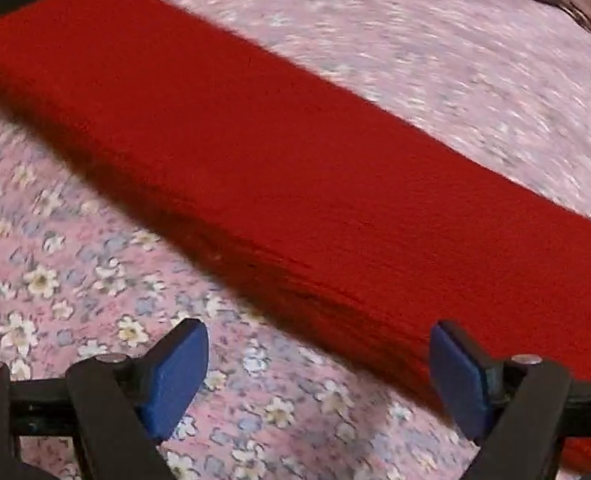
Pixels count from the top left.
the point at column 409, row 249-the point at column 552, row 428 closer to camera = the point at column 552, row 428
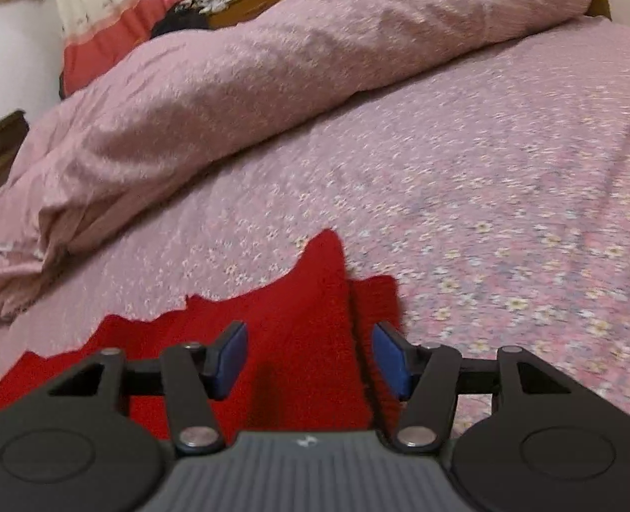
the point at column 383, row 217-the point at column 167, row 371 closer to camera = the point at column 167, row 371
